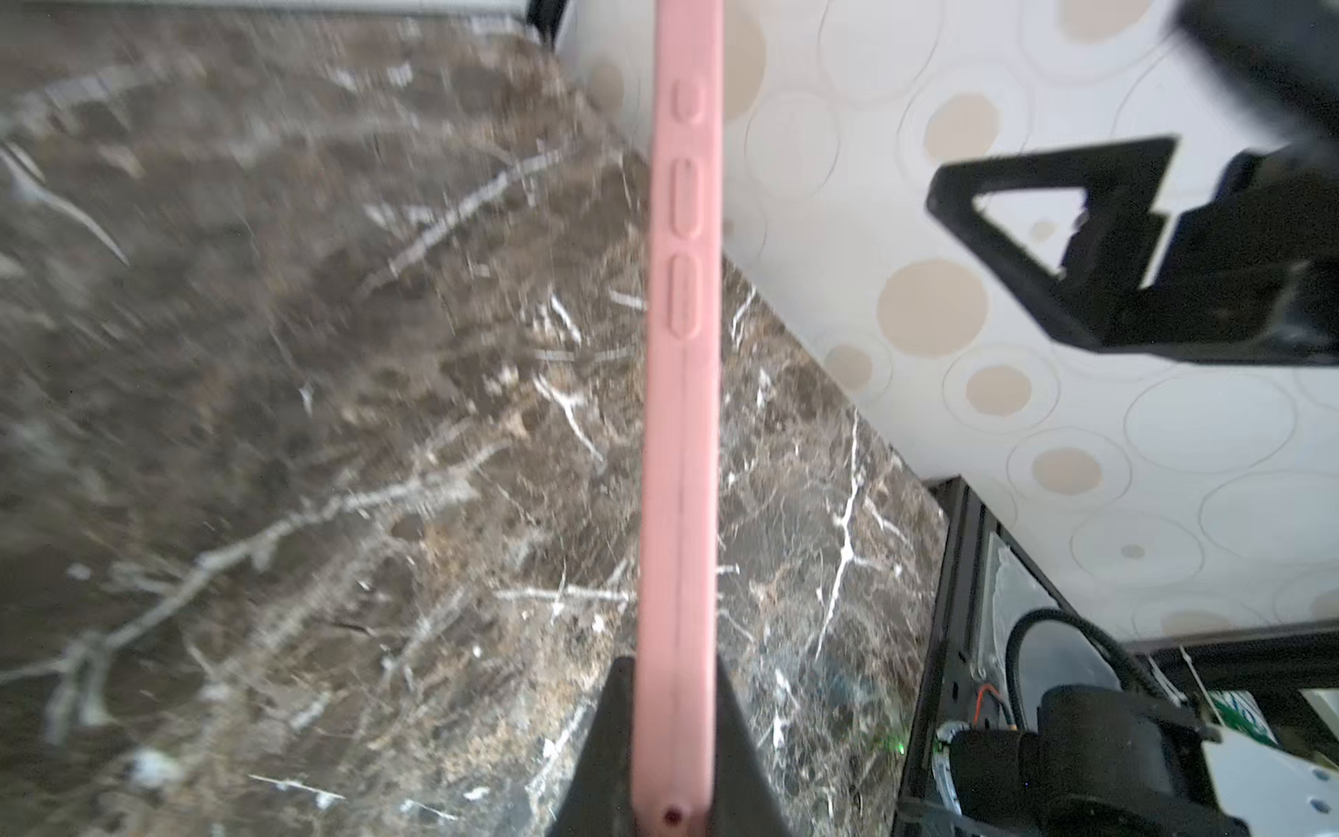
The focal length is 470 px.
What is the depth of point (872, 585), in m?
0.411
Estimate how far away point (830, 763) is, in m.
0.317
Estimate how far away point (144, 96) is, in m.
0.273
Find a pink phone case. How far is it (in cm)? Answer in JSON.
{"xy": [676, 600], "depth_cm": 6.3}
